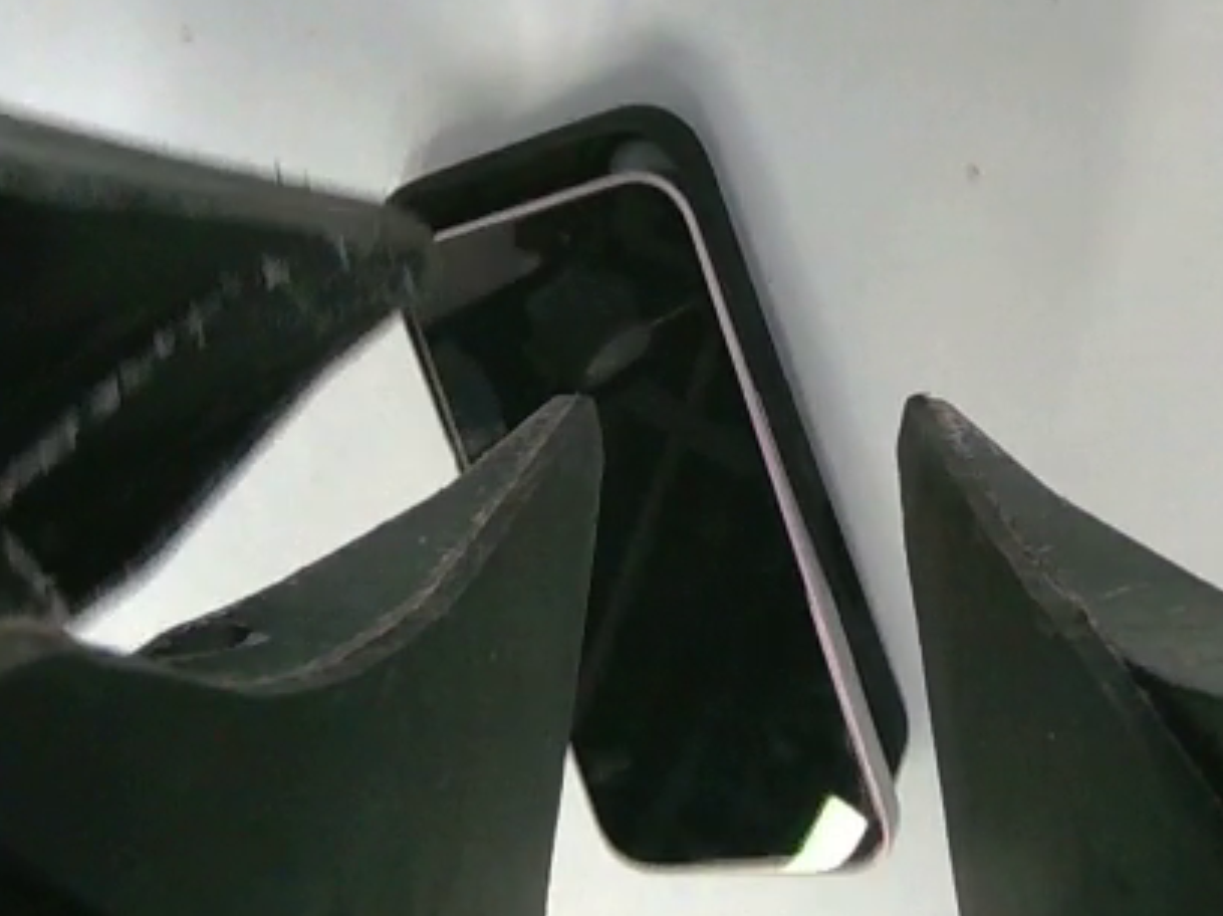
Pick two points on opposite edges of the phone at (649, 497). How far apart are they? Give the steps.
Actual size ≈ 15.6 cm
Edges: (524, 145), (781, 869)
Apparent size = √((781 - 524)² + (869 - 145)²) = 768 px
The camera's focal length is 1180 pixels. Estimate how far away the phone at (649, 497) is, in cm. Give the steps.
Depth = focal length × actual size / apparent size = 1180 × 15.6 / 768 = 24.0 cm
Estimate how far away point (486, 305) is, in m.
0.236
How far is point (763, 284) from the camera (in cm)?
22.8
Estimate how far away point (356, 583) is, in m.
0.087
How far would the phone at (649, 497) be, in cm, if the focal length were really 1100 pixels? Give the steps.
Depth = focal length × actual size / apparent size = 1100 × 15.6 / 768 = 22.3 cm
